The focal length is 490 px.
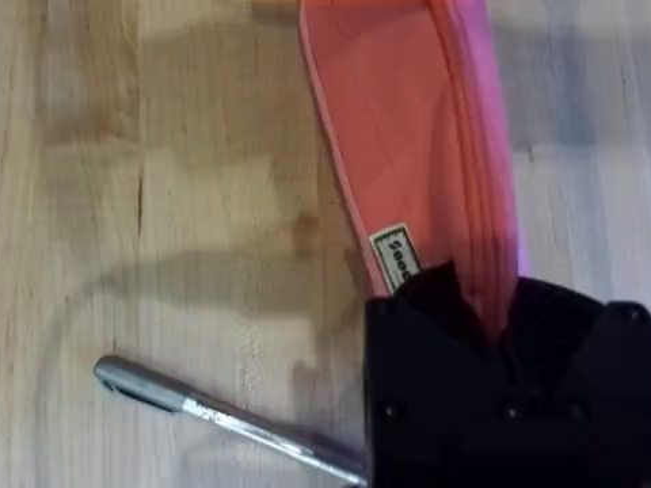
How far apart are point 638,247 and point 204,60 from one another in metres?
0.261

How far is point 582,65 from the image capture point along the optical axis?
28.3cm

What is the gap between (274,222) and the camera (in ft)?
0.852

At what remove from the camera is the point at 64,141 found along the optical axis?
26.1 centimetres

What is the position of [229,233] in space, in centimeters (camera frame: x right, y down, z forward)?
(-4.9, -0.5, 25.8)

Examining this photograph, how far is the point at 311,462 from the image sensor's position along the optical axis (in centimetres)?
23.6

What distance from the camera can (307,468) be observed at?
0.789 ft

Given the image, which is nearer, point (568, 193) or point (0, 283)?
point (0, 283)

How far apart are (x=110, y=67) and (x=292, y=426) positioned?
208 mm

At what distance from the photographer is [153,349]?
0.247 meters

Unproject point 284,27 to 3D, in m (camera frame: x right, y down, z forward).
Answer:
(-0.023, -0.120, 0.277)

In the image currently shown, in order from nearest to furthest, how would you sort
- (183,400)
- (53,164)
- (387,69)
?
(387,69) < (183,400) < (53,164)

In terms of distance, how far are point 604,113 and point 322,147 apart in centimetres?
16.6

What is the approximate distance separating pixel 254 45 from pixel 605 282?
233 mm

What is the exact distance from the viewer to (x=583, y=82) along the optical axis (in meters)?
0.281

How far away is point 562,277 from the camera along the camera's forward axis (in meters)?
0.262

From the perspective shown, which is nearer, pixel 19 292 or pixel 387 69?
pixel 387 69

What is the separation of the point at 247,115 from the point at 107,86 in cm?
7.3

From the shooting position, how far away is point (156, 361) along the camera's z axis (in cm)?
24.6

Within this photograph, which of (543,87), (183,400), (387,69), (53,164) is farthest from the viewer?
(543,87)

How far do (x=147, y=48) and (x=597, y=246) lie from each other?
0.879ft

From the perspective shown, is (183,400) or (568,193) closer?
(183,400)

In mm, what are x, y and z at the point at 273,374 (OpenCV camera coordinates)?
(-26, 65, 247)
